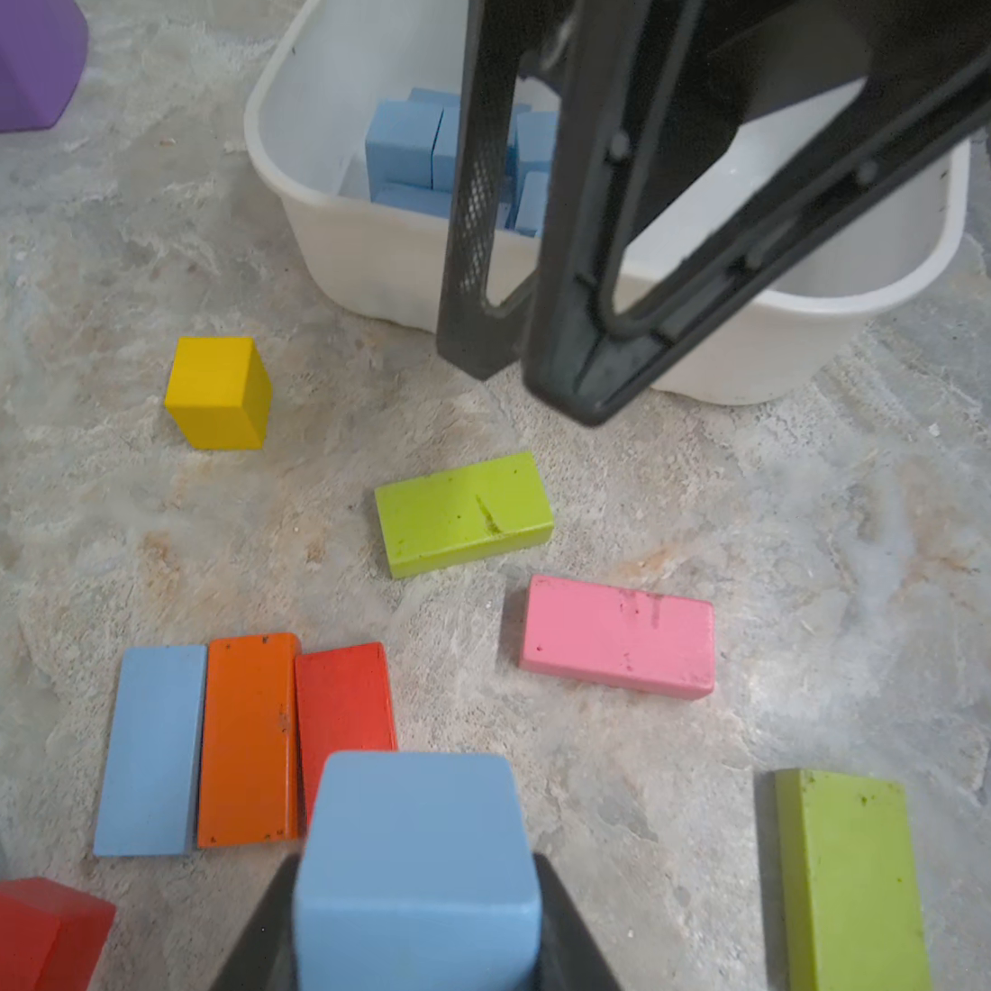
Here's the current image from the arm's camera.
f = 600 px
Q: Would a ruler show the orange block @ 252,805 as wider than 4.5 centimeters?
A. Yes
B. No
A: B. No
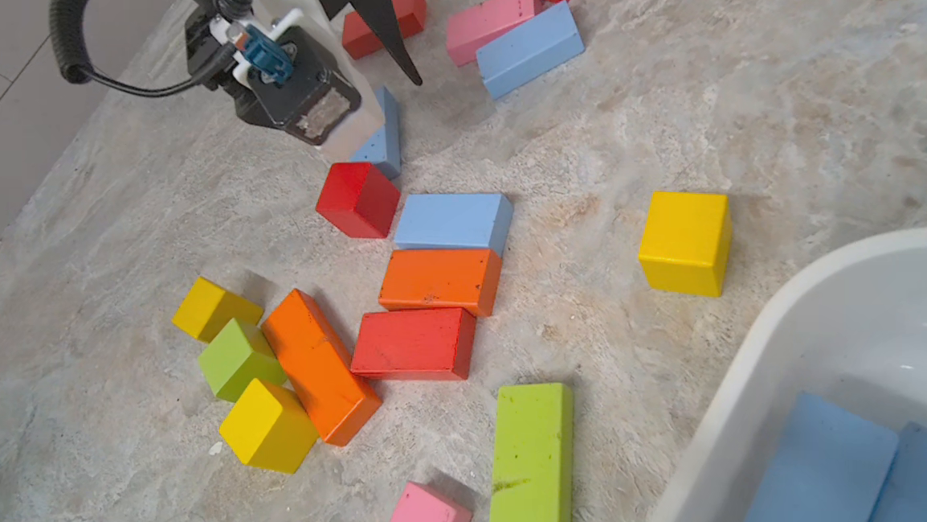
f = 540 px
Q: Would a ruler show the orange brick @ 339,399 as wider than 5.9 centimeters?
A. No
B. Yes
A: A. No
